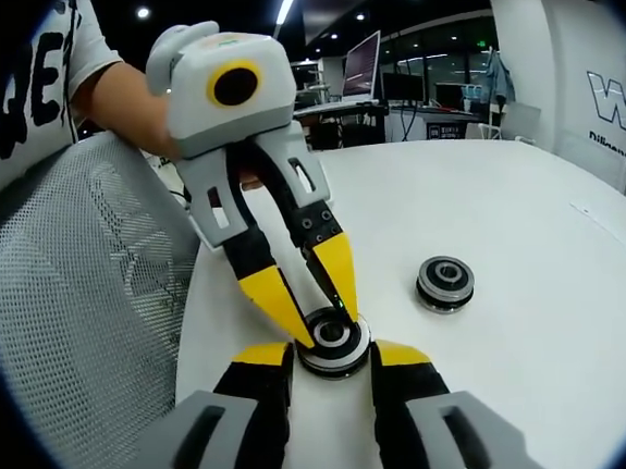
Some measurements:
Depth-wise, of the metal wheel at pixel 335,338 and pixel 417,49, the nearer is the metal wheel at pixel 335,338.
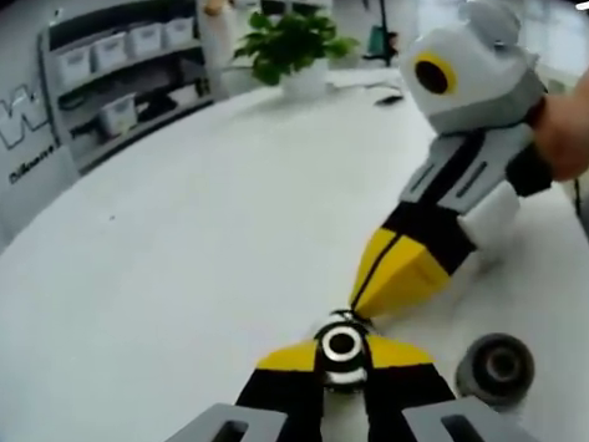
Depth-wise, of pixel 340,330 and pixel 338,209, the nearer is pixel 340,330.
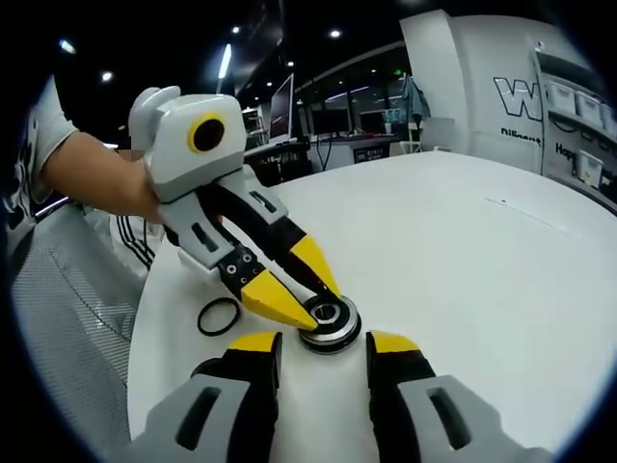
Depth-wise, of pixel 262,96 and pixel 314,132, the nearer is pixel 314,132.
